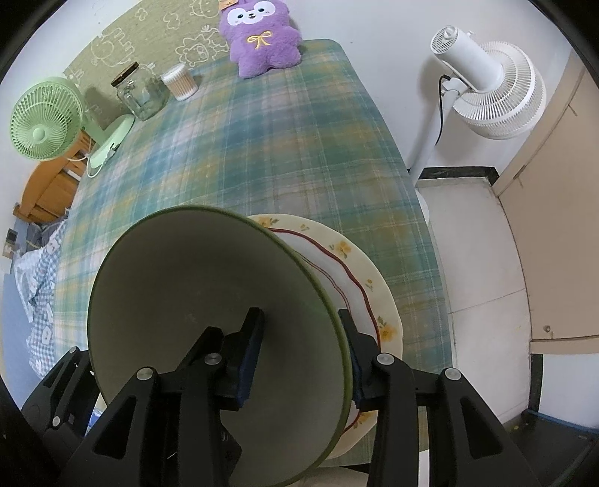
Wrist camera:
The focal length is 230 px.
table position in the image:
(262, 150)
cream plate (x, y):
(359, 277)
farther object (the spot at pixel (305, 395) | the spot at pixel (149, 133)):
The spot at pixel (149, 133)
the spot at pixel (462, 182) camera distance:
36.5 inches
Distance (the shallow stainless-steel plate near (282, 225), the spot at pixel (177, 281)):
Not visible
